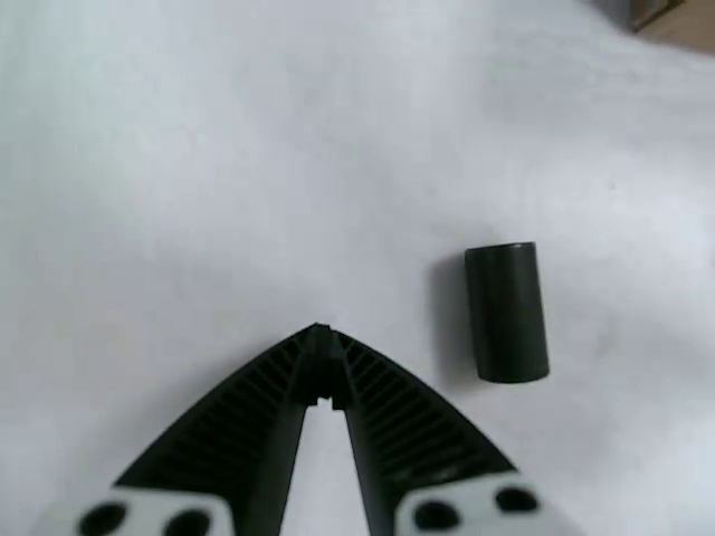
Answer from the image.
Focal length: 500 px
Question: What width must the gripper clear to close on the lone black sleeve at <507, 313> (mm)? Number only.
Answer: 18

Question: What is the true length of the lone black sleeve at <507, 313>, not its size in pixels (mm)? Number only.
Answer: 35

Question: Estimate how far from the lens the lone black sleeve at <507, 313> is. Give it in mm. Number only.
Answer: 127

